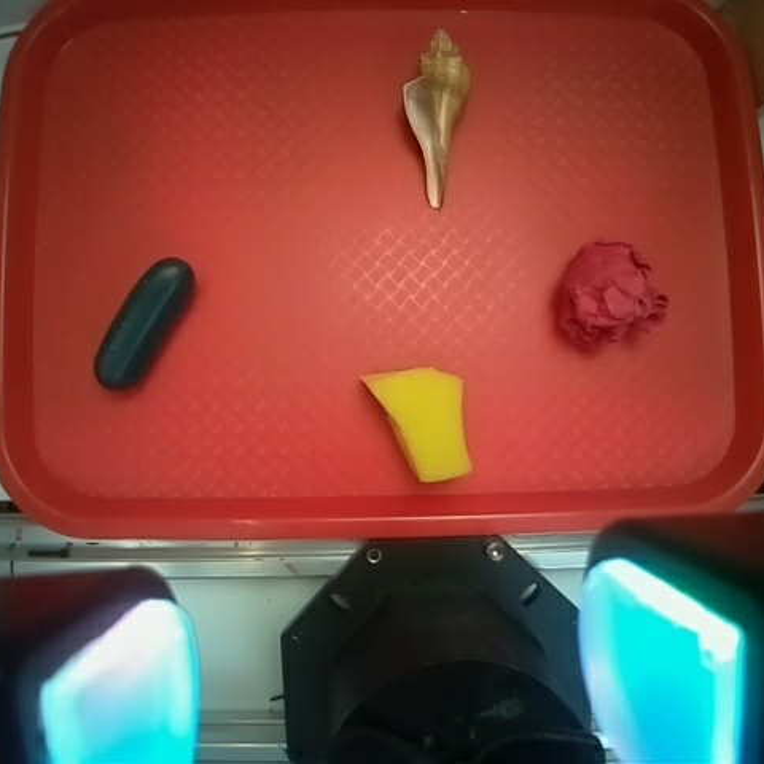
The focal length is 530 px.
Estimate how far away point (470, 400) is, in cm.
28.1
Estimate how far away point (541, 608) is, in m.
0.250
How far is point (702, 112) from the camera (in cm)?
29.3
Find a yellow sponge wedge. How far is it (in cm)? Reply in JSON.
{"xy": [420, 420], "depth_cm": 25.0}
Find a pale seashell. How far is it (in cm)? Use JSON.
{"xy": [436, 112], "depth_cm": 27.4}
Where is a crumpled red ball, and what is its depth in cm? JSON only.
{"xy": [608, 293], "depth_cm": 25.0}
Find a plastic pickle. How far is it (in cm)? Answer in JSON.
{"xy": [144, 323], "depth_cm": 26.0}
